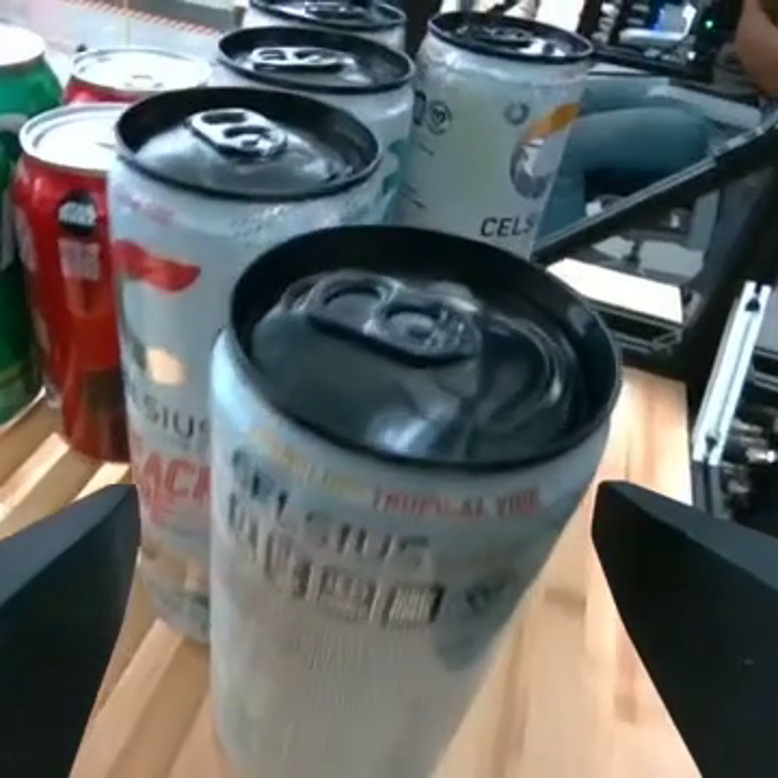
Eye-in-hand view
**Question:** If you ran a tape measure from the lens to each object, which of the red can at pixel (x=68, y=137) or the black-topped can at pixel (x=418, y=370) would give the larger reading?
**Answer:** The red can.

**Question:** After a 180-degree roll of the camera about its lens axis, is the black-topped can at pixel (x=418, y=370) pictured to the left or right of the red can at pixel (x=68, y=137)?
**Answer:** Left.

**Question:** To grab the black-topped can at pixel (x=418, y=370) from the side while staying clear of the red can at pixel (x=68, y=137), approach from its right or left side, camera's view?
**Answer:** Right.

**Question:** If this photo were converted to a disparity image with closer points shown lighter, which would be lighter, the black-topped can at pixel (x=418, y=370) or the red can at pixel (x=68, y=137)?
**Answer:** The black-topped can.

